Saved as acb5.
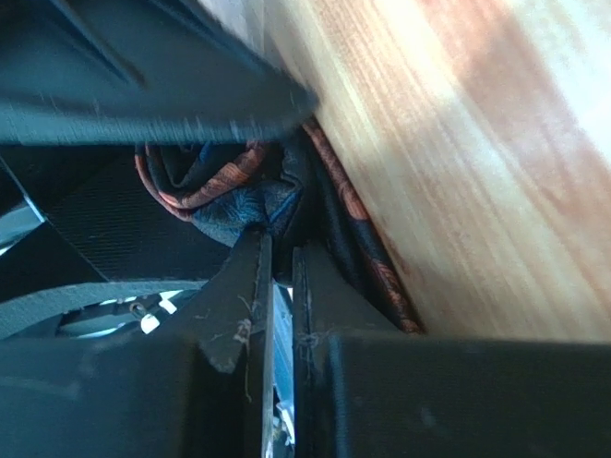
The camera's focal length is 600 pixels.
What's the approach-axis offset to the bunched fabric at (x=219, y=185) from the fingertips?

0.7 cm

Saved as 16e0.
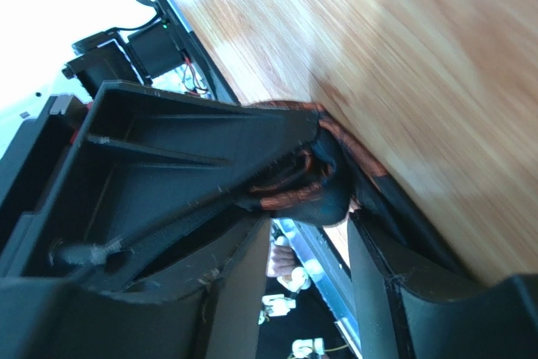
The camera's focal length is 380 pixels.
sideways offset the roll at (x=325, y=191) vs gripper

right 0.7 cm

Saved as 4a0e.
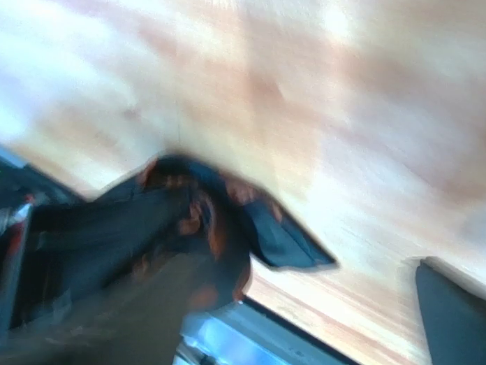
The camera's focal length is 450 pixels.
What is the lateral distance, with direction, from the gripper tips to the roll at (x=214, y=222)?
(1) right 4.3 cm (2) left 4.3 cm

2

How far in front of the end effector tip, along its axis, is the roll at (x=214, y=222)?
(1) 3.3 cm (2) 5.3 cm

2

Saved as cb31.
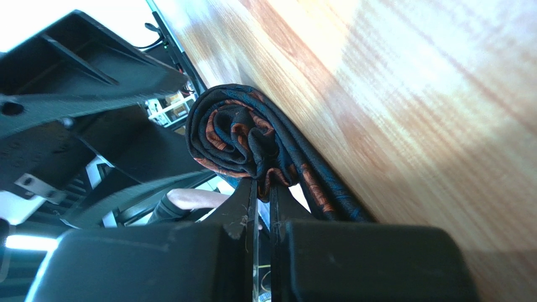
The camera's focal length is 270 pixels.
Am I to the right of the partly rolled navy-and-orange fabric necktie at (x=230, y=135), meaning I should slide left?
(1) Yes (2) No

1

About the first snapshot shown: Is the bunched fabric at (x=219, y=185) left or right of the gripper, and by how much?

left 1.4 cm

